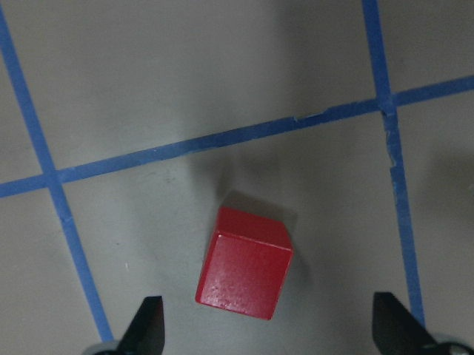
Jaw opening for the red block at pixel (x=244, y=272)? Use cm. -> around 5.1cm
So how far away from us is the red block at pixel (x=244, y=272) in this picture? Use cm. -> around 21.0cm
